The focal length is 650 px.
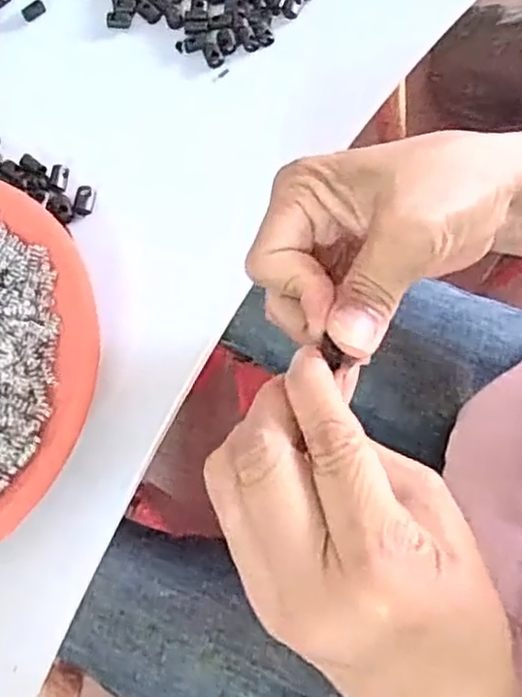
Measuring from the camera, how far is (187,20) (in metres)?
0.378

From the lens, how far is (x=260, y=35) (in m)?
0.380

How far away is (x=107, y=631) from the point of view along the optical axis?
1.532 feet

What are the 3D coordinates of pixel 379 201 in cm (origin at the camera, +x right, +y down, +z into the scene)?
(4.2, -5.4, 24.1)

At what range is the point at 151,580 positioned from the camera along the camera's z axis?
0.481m

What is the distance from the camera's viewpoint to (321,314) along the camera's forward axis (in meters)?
0.250

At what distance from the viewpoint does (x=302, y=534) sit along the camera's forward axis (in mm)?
211

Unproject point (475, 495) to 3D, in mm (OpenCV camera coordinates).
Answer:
(101, 66, 365)

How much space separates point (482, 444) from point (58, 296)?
0.781 ft

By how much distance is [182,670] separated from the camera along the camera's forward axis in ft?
1.507

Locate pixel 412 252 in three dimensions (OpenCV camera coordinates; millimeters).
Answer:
(53, -36, 244)

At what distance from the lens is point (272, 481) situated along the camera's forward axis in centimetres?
21.7

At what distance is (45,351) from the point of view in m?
0.305
